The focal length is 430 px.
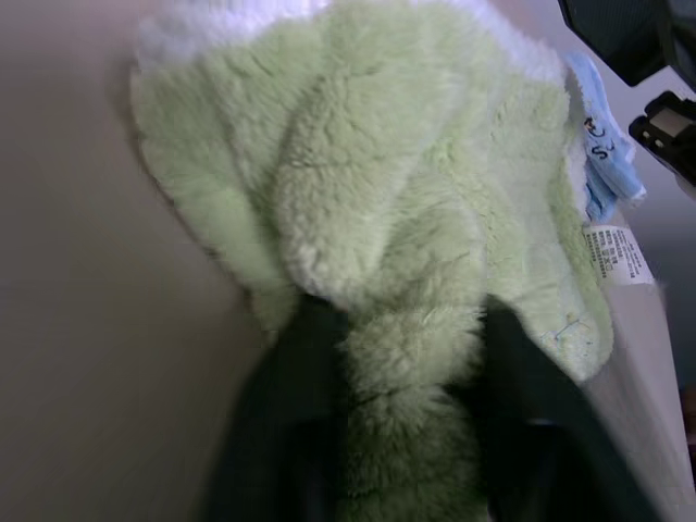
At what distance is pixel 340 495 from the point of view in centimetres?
6.7

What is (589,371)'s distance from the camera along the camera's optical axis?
0.13 metres

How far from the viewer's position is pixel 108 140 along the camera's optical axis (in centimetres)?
8.0

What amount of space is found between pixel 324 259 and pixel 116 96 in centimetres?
5.3

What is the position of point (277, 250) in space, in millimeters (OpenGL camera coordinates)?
(-13, 2, -78)

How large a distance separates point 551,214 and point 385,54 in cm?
9.0

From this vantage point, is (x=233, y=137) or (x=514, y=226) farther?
(x=514, y=226)

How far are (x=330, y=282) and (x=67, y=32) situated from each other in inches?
2.74

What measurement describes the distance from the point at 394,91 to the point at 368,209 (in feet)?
0.07

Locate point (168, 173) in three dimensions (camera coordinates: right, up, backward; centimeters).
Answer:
(-3.5, 1.7, -8.3)

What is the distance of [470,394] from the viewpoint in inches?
2.68

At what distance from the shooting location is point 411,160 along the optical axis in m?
0.08

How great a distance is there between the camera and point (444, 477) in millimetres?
65

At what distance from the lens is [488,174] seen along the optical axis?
10.8 cm

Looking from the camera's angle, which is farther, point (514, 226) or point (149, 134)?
point (514, 226)

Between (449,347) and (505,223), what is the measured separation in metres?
0.05

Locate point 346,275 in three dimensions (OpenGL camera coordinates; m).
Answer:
(0.000, -0.002, -0.074)

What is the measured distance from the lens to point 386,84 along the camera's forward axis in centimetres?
7.7

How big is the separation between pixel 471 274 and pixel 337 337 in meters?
0.03

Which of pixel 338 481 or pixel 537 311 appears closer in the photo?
pixel 338 481

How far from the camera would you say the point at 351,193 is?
2.92 inches
